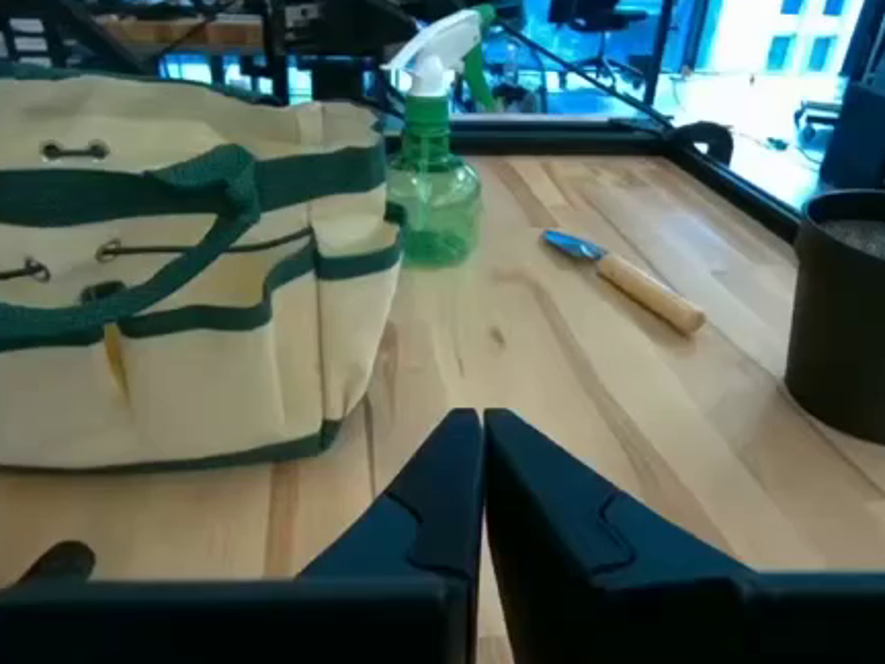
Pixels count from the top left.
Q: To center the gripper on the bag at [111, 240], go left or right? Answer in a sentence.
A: It's left for the bag at [111, 240].
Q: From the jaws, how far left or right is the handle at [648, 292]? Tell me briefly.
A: Maybe 13.4 cm right.
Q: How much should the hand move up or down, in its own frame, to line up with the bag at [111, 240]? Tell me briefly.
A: Estimate: 0.7 cm up.
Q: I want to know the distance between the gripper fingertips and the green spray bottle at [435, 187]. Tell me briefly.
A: Approximately 38.2 cm.
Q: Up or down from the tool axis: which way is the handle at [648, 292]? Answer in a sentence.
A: Move the gripper down.
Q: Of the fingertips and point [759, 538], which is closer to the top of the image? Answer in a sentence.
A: The fingertips are nearer the top of the image than point [759, 538].
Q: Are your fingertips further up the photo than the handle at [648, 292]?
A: No.
